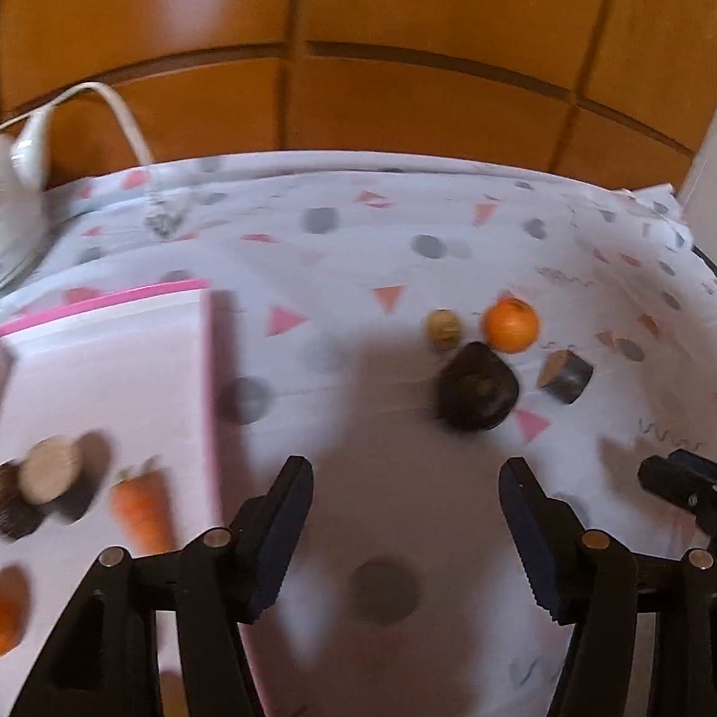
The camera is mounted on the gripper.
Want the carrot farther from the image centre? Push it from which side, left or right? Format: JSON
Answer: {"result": "right"}
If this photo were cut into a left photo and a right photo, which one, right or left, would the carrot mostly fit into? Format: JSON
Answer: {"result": "left"}
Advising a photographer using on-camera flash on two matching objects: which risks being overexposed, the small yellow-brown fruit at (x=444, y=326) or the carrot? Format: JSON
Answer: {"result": "the carrot"}
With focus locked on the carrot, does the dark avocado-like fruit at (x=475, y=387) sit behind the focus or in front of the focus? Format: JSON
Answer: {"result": "behind the focus"}
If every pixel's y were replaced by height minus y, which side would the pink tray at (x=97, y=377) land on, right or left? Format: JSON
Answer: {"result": "left"}
